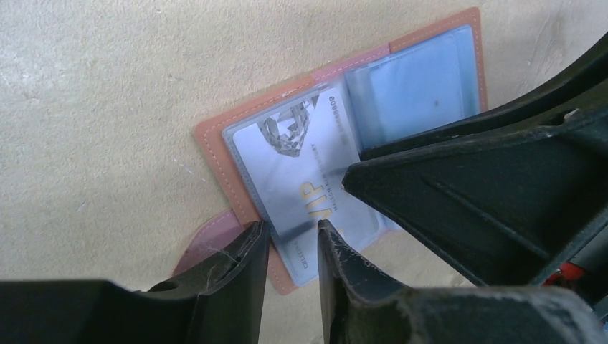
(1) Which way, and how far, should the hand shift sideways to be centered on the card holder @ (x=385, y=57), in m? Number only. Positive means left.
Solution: -0.046
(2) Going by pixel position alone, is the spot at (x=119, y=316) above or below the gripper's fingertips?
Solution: below
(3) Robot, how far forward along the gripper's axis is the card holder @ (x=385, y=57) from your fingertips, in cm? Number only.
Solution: 6.4
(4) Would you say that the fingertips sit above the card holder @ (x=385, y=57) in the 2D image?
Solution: no
